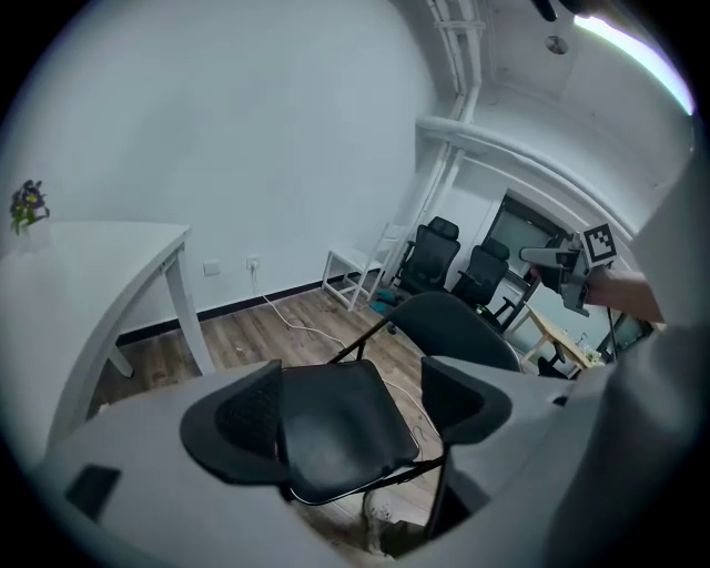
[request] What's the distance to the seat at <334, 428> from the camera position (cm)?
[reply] 36.3 centimeters
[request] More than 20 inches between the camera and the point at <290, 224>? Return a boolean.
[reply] true
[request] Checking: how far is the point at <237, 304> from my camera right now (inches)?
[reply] 39.9 inches
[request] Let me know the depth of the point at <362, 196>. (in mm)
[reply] 1435 millimeters
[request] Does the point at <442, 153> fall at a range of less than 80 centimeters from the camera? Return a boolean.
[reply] false
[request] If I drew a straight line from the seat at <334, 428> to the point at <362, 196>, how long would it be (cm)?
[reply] 159.9 centimeters
